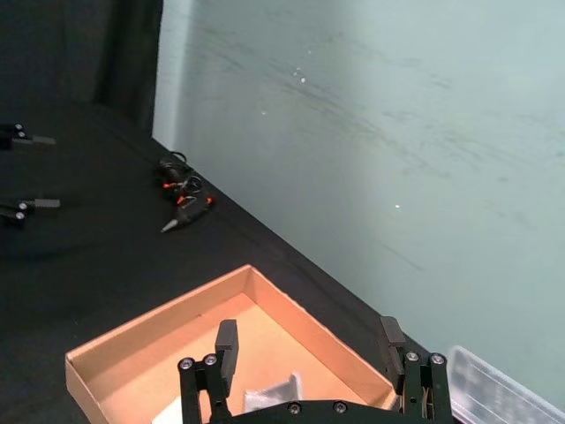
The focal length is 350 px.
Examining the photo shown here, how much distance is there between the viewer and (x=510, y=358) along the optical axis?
2.054ft

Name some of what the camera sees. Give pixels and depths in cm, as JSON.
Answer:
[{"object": "box floor", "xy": [169, 362], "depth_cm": 31.4}]

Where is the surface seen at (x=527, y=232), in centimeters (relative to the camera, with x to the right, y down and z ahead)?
(40.4, 3.3, 56.7)

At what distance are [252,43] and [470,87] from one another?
515 millimetres

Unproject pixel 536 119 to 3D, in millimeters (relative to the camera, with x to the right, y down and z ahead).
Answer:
(391, -143, 528)

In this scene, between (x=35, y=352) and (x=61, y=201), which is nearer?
(x=35, y=352)

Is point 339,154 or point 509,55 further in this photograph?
point 339,154

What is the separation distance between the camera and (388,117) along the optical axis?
2.209 feet

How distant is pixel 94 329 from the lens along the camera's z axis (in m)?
0.320

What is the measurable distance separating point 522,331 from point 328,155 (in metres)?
0.493

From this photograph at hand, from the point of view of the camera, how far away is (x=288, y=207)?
0.884 m

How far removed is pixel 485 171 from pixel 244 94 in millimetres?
590

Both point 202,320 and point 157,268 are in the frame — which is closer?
point 202,320

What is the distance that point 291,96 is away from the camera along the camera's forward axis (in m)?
0.806

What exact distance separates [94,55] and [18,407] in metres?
0.756

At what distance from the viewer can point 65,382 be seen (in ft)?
0.899

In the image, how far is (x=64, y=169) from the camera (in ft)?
1.698

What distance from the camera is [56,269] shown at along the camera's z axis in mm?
361
